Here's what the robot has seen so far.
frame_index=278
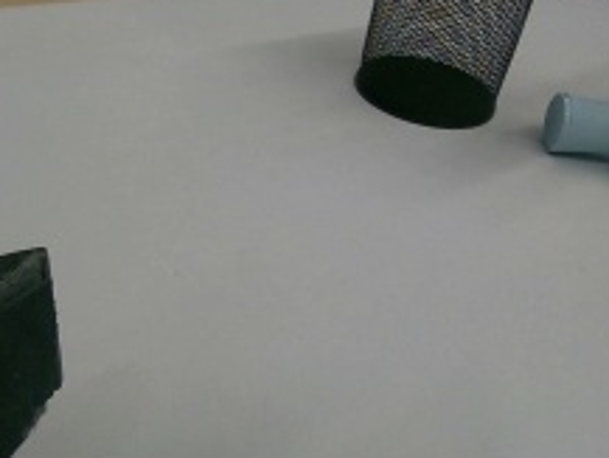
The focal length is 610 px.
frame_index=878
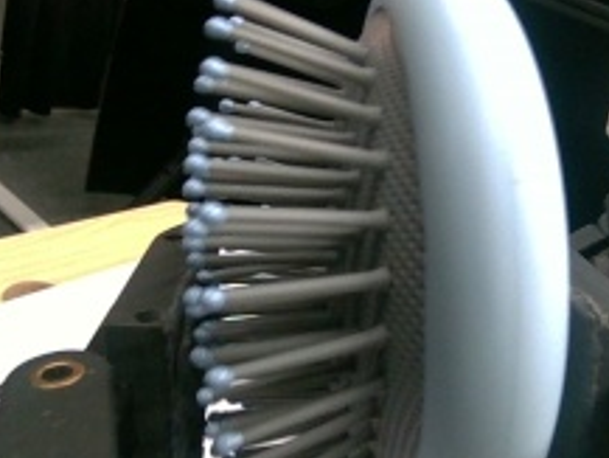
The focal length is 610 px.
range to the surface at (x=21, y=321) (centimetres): 41.6
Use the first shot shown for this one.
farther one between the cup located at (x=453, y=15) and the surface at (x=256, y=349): cup located at (x=453, y=15)
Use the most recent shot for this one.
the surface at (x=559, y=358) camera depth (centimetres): 6.3
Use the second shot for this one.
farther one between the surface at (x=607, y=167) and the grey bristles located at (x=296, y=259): surface at (x=607, y=167)
